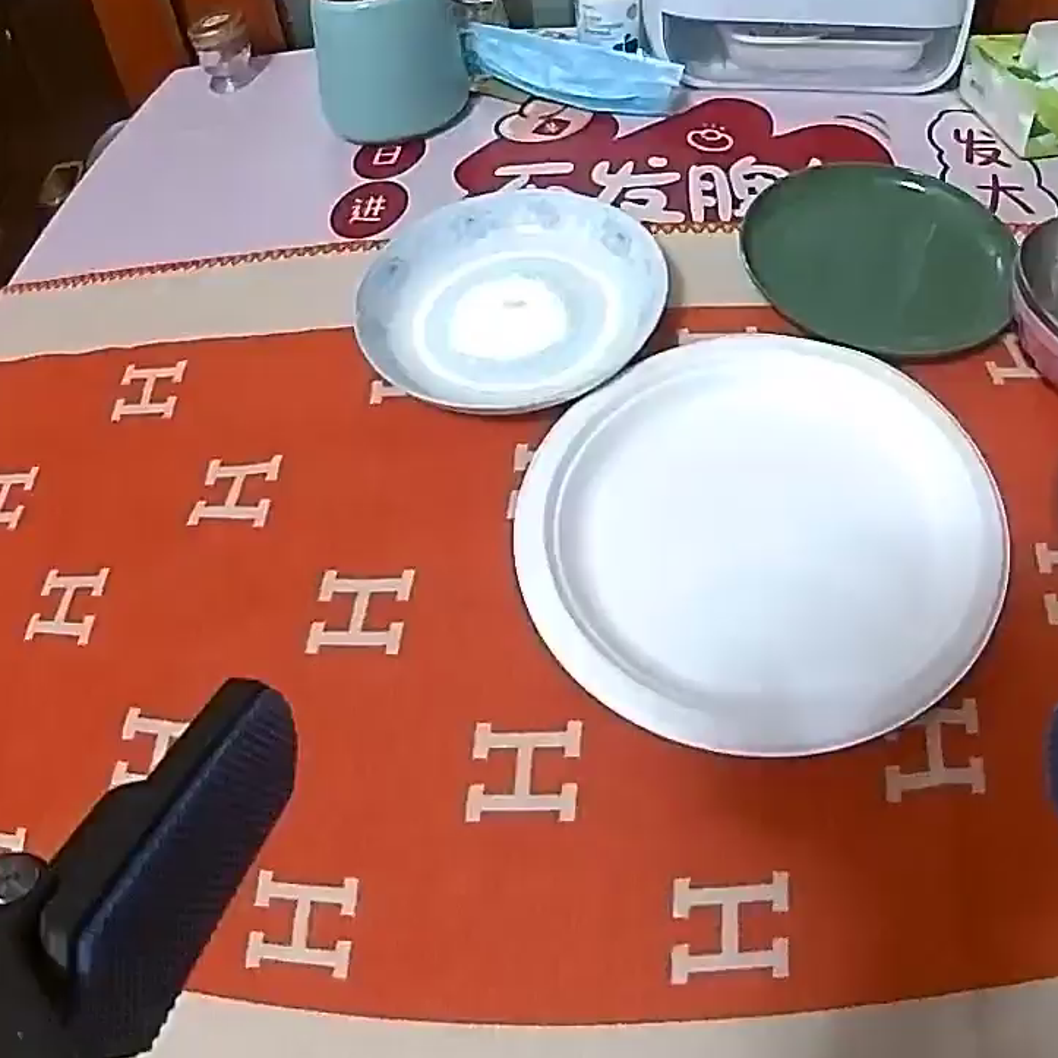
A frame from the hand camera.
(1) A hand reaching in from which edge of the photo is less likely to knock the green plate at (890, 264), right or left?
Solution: left
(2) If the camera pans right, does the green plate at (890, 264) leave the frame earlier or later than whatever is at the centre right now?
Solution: later
